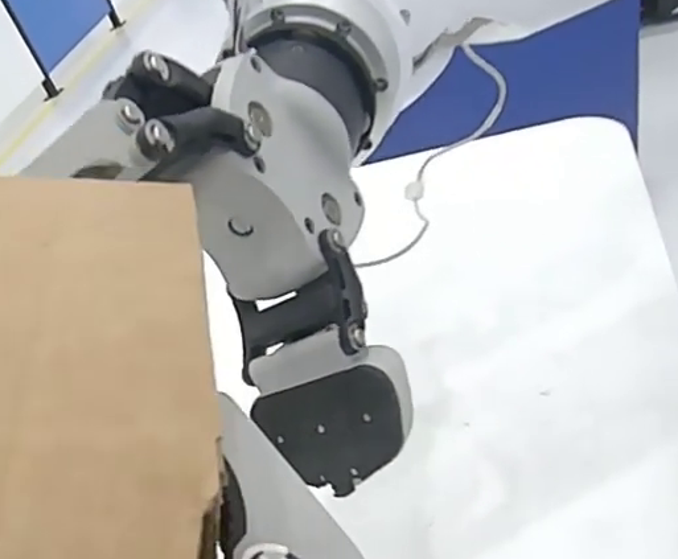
the spot at pixel (218, 186) observed depth	8 inches
nearer of the spot at pixel (49, 480) and the spot at pixel (60, 27)	The spot at pixel (49, 480)
estimated depth of the spot at pixel (316, 197)	9 inches
depth to the spot at pixel (105, 431)	3 inches
farther target (the spot at pixel (357, 521), the spot at pixel (665, 64))	The spot at pixel (665, 64)
range the spot at pixel (218, 186) to the spot at pixel (665, 64)	91 inches
